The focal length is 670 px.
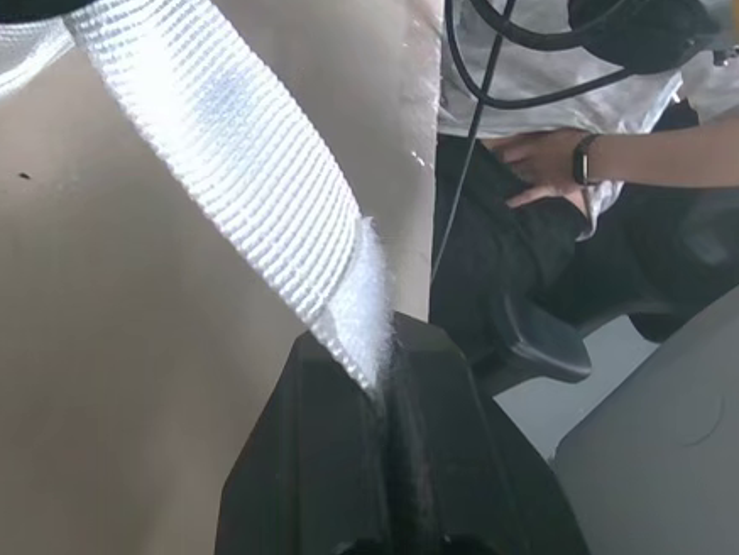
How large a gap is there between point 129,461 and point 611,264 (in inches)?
34.99

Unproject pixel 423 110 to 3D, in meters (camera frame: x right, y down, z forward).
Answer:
(0.027, -0.085, 0.346)

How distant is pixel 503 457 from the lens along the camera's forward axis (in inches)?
2.59

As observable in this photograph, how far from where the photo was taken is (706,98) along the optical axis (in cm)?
86.1

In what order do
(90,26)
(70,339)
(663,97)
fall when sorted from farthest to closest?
1. (663,97)
2. (70,339)
3. (90,26)

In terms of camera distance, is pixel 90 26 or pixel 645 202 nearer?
pixel 90 26

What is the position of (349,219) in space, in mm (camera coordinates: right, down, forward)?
(-3, -7, 80)

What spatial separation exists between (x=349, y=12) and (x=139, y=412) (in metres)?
0.265

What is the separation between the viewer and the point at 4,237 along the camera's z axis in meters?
0.130

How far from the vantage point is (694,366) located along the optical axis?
0.635ft

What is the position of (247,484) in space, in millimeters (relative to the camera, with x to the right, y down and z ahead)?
(-12, 20, 63)

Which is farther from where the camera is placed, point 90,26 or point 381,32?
point 381,32

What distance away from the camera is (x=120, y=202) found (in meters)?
0.161

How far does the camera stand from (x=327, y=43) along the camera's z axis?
302mm

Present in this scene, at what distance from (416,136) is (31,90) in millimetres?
197

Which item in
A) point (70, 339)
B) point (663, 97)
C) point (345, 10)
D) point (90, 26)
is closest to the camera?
point (90, 26)

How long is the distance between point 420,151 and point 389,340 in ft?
0.814

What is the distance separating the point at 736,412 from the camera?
0.176 meters

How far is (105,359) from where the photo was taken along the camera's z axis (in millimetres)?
132

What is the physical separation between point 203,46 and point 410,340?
40 millimetres

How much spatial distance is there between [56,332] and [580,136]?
2.807 feet

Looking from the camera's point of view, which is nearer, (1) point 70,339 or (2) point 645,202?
(1) point 70,339

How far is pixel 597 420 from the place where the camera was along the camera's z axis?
0.212m
